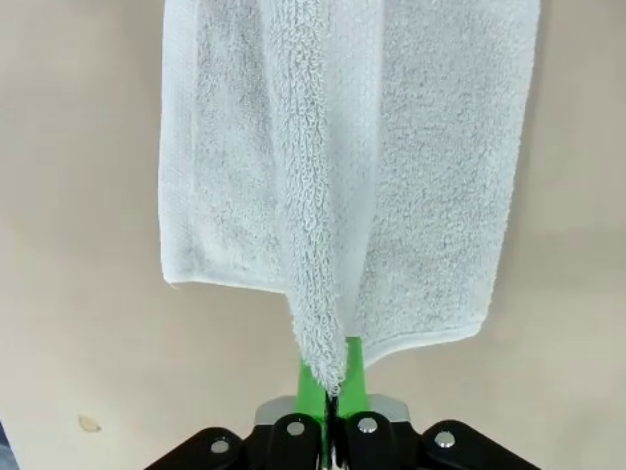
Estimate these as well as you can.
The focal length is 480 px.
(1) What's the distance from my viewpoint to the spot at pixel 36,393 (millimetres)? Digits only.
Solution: 310
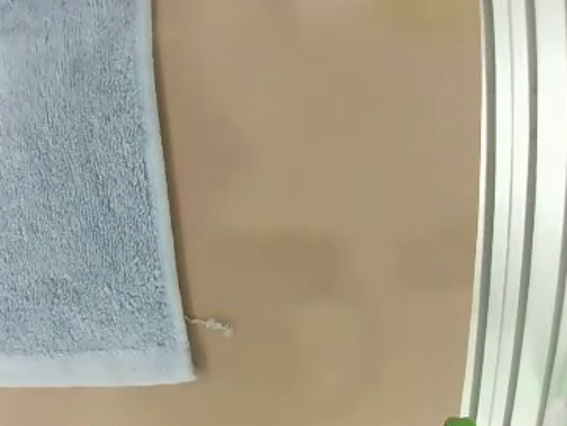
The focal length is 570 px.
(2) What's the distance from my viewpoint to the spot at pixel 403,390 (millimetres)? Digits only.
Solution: 253
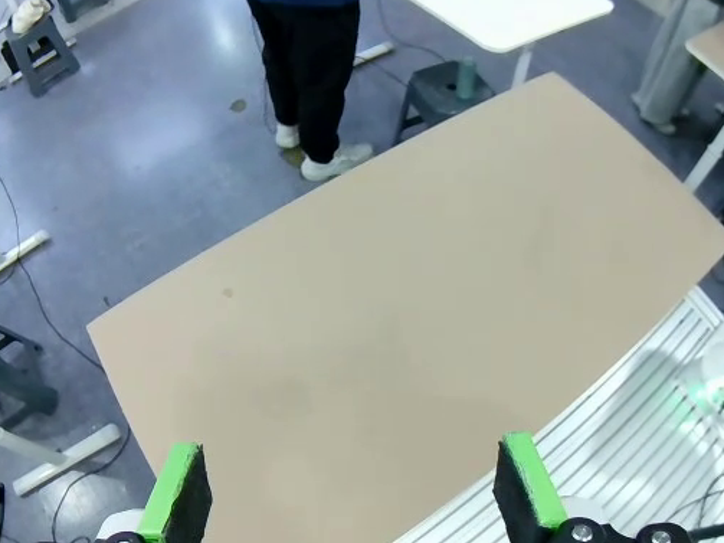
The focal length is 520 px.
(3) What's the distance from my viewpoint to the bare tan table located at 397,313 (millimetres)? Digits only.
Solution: 872
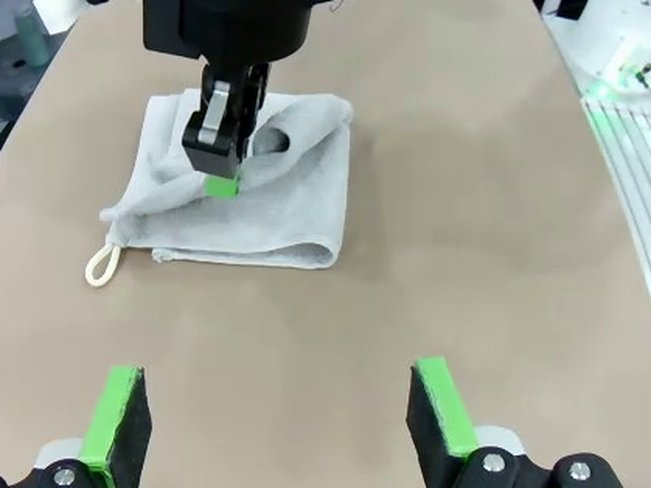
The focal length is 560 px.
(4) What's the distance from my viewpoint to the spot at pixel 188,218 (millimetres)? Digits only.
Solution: 444
